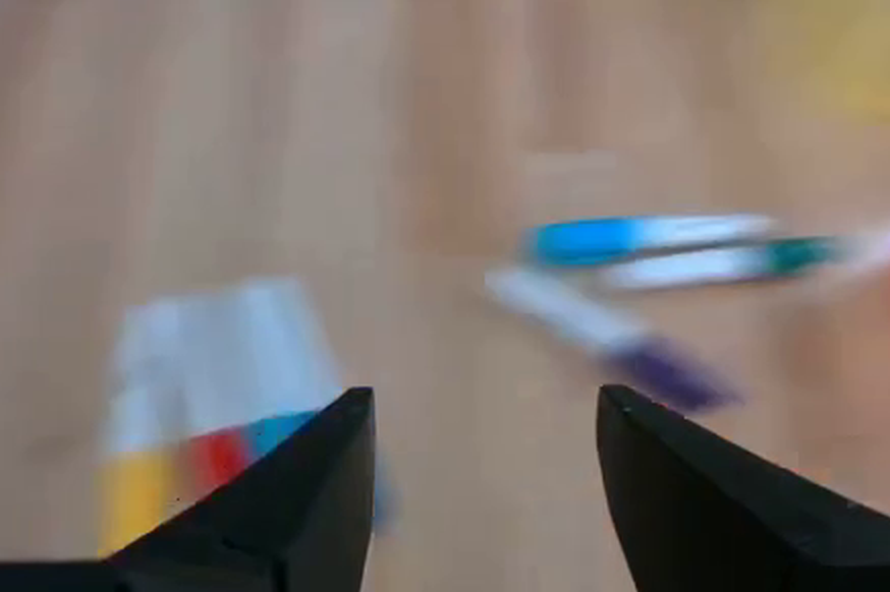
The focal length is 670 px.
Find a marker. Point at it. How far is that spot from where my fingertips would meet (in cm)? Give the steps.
Where the fingertips would meet: pixel (498, 423), depth: about 10.9 cm
Marker: pixel (595, 326), depth: about 22.6 cm
Forward = object depth - fingertip depth = 22.6 - 10.9 = 11.7 cm
Right of the fingertips: about 4.4 cm
Down from the fingertips: about -1.3 cm
Straight-line distance = sqrt(forward^2 + right^2 + down^2) = sqrt(11.7^2 + 4.4^2 + (-1.3)^2) = 12.6 cm
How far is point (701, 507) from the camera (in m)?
0.075
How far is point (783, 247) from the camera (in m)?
0.248
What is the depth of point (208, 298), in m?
0.219
